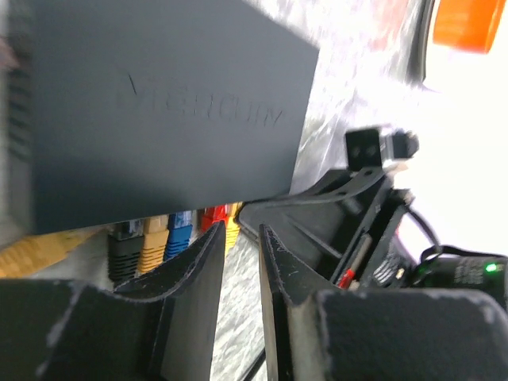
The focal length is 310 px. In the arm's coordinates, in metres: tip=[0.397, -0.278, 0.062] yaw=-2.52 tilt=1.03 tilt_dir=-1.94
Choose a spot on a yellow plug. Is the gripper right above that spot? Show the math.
Yellow plug: pixel (155, 225)
Where the gripper would land: (222, 222)
Error right in the image ≈ -0.028 m
Error up in the image ≈ 0.004 m
Image right, in the arm's axes = (cos(yaw), sin(yaw)) = (cos(-2.52), sin(-2.52)) = (-0.813, -0.582)
Image up, in the arm's axes = (-sin(yaw), cos(yaw)) = (0.582, -0.813)
Move = error right × image right + error up × image up = -0.028 × (-0.813, -0.582) + 0.004 × (0.582, -0.813) = (0.025, 0.013) m
Goal = tip + move = (0.397, -0.278) + (0.025, 0.013) = (0.422, -0.265) m
Length of the move = √(0.025² + 0.013²) = 0.028 m
Lined up (within 0.02 m)? 0.028 ≥ 0.02, so no
